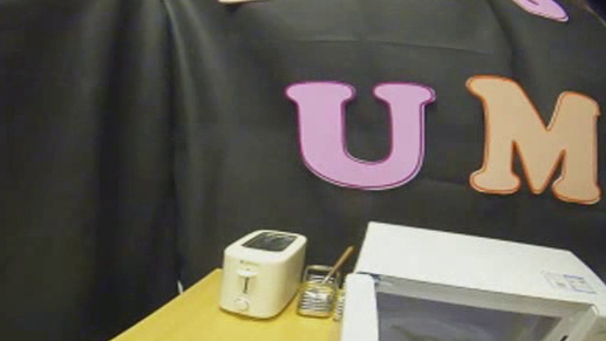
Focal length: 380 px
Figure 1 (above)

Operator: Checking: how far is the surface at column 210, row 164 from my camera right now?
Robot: Close to 885mm.
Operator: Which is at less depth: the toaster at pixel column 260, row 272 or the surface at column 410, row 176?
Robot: Going with the toaster at pixel column 260, row 272.
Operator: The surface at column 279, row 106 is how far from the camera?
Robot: That's 848mm.
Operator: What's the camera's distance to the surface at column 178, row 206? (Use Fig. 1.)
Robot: The surface at column 178, row 206 sits about 900mm away.
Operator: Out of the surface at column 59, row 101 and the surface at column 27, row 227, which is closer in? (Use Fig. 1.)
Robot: It looks like the surface at column 27, row 227 is nearer.
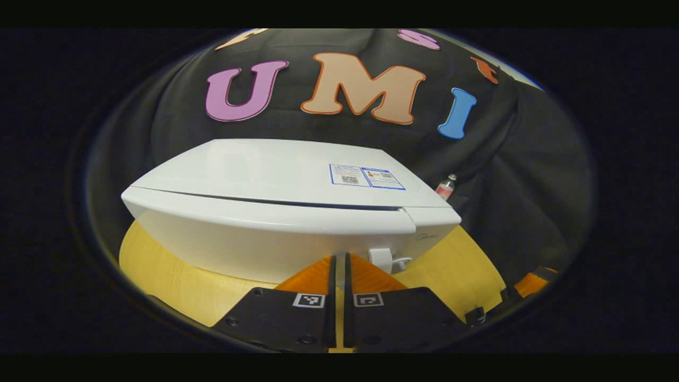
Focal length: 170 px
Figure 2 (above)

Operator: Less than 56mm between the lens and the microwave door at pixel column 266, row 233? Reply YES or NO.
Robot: NO
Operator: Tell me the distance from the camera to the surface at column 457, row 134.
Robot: Maybe 489mm.
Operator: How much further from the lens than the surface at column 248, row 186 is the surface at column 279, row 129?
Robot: The surface at column 279, row 129 is 296mm farther back.
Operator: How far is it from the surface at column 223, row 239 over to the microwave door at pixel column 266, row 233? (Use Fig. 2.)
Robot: They're about 50mm apart.
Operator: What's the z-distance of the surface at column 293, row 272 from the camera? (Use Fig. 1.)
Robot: Close to 741mm.
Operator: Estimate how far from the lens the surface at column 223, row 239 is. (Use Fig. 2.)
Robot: I'd estimate 120mm.
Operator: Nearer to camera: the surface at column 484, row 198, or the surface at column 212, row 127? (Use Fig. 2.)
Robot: It's the surface at column 212, row 127.
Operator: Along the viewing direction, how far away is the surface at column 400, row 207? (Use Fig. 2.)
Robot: 156mm from the camera.
